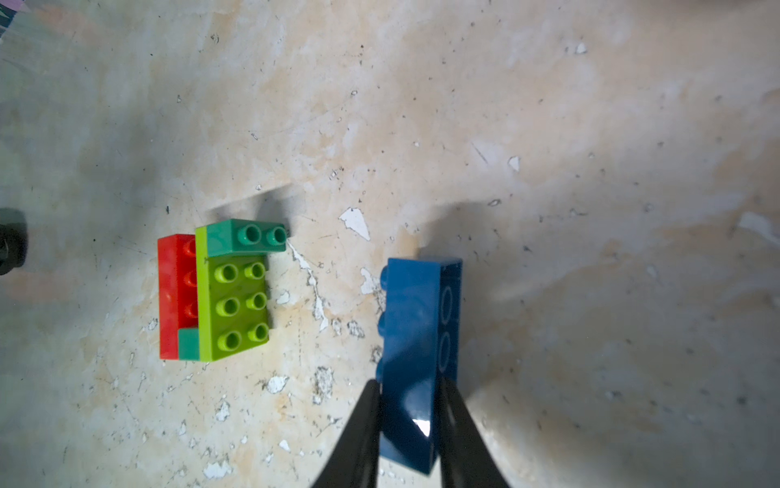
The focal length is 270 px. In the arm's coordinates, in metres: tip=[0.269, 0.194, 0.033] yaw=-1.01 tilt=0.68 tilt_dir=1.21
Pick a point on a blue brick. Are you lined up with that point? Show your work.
Blue brick: pixel (415, 321)
Going straight down, the gripper lands at: (404, 393)
Offset right in the picture: about 0.008 m
Offset up in the picture: about 0.026 m
Picture right, in the arm's axes = (cos(yaw), sin(yaw)) = (cos(-1.01), sin(-1.01)) = (0.532, -0.847)
Picture up, in the arm's axes = (-sin(yaw), cos(yaw)) = (0.847, 0.532)
Move = offset right * picture right + offset up * picture up = 0.008 * (0.532, -0.847) + 0.026 * (0.847, 0.532) = (0.026, 0.007) m
Goal = tip + move = (0.269, 0.194) + (0.026, 0.007) = (0.295, 0.201) m
Length of the move = sqrt(0.026^2 + 0.007^2) = 0.027 m
Lined up (within 0.02 m)? 0.027 >= 0.02, so no
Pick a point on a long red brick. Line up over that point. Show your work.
Long red brick: pixel (171, 295)
Going straight down, the gripper lands at: (404, 393)
Offset right in the picture: about -0.133 m
Offset up in the picture: about 0.023 m
Picture right, in the arm's axes = (cos(yaw), sin(yaw)) = (cos(-1.01), sin(-1.01)) = (0.532, -0.847)
Picture up, in the arm's axes = (-sin(yaw), cos(yaw)) = (0.847, 0.532)
Move = offset right * picture right + offset up * picture up = -0.133 * (0.532, -0.847) + 0.023 * (0.847, 0.532) = (-0.051, 0.125) m
Goal = tip + move = (0.269, 0.194) + (-0.051, 0.125) = (0.218, 0.319) m
Length of the move = sqrt((-0.051)^2 + 0.125^2) = 0.135 m
Lined up to begin with (within 0.02 m)? 0.135 >= 0.02, so no
